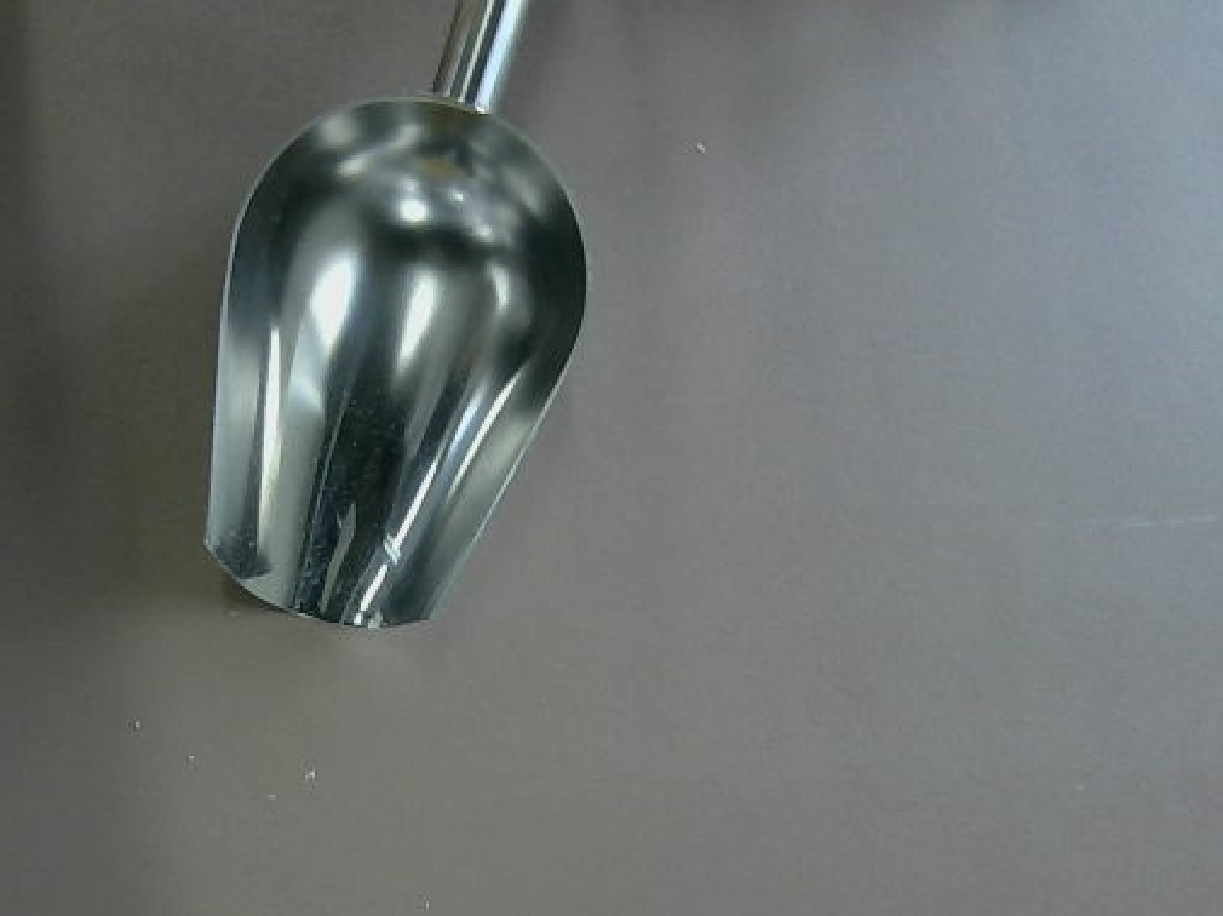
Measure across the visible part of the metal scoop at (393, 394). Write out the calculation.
Real size ≈ 14.4 cm
Opposite edges: (368, 623), (427, 96)
Size in pixels = √((427 - 368)² + (623 - 96)²) = 530 px
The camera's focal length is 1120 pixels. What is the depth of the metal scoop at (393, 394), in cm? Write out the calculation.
Distance from the camera = focal length · real size / size in pixels = 1120 · 14.4 / 530 = 30.4 cm
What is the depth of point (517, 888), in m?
0.344
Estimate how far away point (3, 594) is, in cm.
32.9
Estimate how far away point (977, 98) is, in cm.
35.6
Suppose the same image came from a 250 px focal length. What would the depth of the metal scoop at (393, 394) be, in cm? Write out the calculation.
Distance from the camera = focal length · real size / size in pixels = 250 · 14.4 / 530 = 6.8 cm
